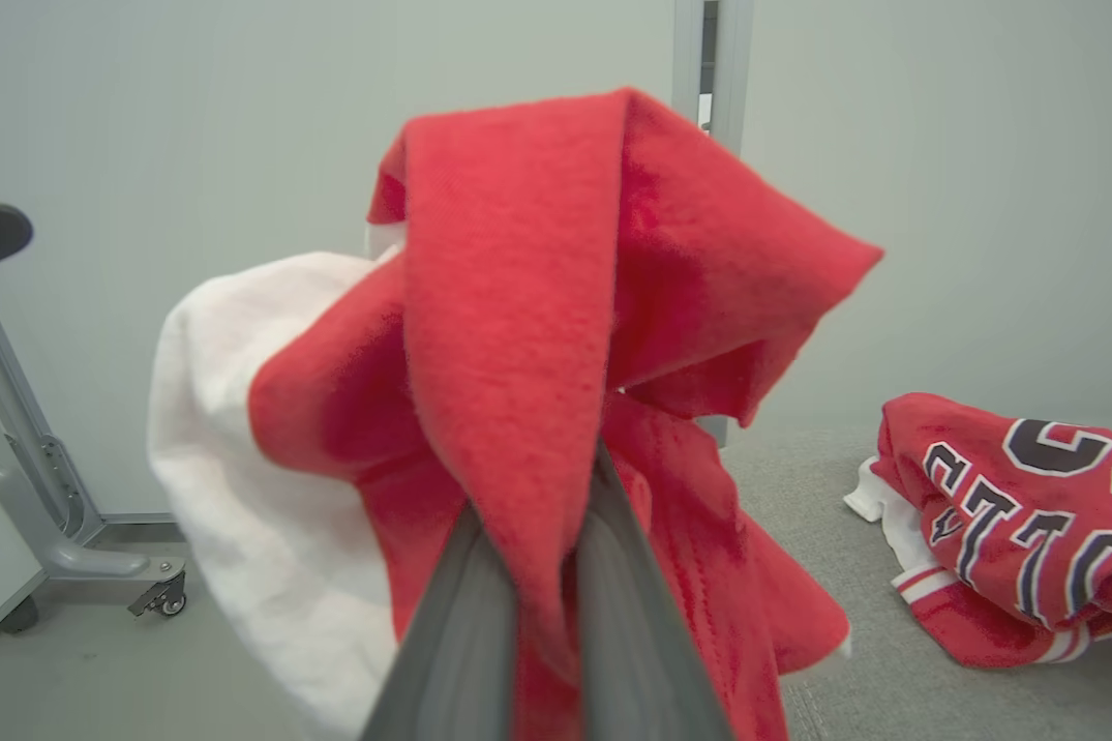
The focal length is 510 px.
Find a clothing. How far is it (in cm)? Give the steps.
Pixel: (1032, 511)
Opposite edges: (1017, 665), (1019, 419)
Apparent size = √((1019 − 1017)² + (665 − 419)²) = 246 px
Actual size ≈ 11.4 cm
Distance = focal length × actual size / apparent size = 510 × 11.4 / 246 = 23.6 cm
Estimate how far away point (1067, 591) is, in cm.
19.4
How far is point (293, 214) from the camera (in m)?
0.615
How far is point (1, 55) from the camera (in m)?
0.537
